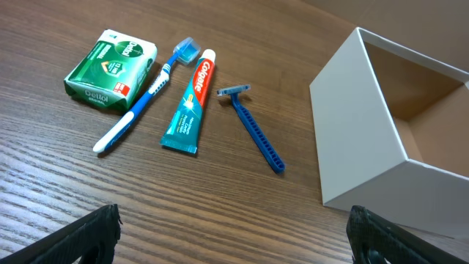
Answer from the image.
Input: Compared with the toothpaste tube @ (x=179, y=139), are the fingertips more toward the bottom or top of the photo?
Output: bottom
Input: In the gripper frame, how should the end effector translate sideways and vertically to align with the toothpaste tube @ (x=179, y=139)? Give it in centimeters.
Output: left 5.2 cm, down 3.4 cm
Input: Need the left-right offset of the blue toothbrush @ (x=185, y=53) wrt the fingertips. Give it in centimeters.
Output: left 6.2 cm
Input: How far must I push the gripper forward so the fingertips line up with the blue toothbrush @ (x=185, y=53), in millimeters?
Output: about 237 mm
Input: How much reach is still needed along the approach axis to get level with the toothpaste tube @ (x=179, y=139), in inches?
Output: about 5.1 in
